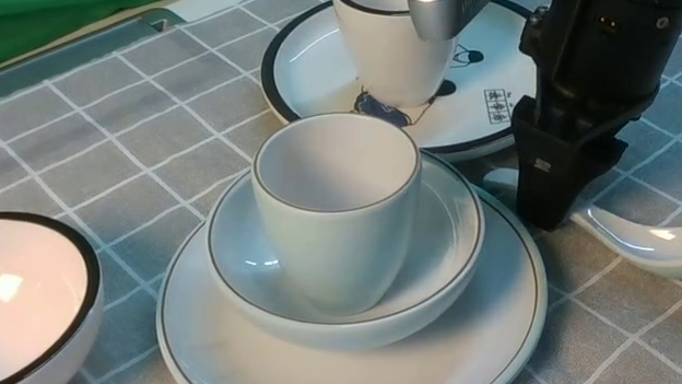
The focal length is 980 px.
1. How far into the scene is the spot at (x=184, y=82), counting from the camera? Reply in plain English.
Looking through the camera, the spot at (x=184, y=82) is about 644 mm away.
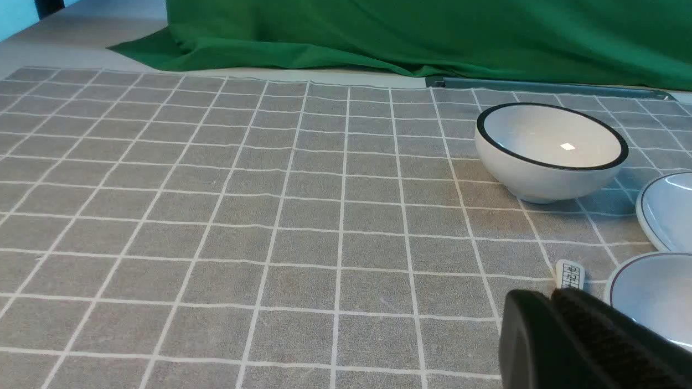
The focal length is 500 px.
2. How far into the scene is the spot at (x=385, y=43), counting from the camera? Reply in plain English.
Looking through the camera, the spot at (x=385, y=43) is about 611 mm away.
